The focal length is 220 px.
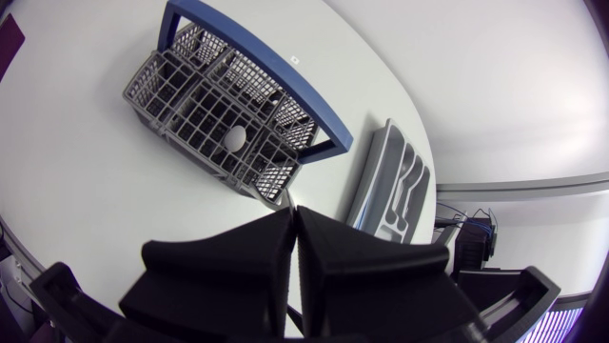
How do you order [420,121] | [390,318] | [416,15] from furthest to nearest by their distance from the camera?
[420,121] > [416,15] > [390,318]

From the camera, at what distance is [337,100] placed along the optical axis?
0.481m

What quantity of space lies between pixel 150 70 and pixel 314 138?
0.217 metres

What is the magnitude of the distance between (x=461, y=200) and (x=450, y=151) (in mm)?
271

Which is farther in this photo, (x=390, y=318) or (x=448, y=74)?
(x=448, y=74)

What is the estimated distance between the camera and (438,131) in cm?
78.3

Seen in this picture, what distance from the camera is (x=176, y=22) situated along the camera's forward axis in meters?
0.149

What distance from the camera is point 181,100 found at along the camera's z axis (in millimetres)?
199

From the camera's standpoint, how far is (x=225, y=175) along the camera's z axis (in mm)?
220

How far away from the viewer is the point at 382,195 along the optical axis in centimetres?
49.6

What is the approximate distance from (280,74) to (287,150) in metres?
0.126

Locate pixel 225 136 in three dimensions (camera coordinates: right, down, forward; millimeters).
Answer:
(-73, -20, 219)

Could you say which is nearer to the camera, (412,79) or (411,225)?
(411,225)

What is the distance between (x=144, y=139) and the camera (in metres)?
0.269

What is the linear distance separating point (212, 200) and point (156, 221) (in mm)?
99

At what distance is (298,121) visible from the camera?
28.2 centimetres

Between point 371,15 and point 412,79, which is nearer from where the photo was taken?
point 371,15

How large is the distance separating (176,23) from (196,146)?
12.9 centimetres

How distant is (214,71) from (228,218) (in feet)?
0.742

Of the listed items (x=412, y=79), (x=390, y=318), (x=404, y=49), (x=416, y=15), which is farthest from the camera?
(x=412, y=79)

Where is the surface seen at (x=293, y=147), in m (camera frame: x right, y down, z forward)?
(-0.003, -0.010, 0.265)

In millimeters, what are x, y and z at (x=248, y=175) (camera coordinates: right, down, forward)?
(-53, 23, 241)

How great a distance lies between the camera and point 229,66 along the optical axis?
23.1 centimetres
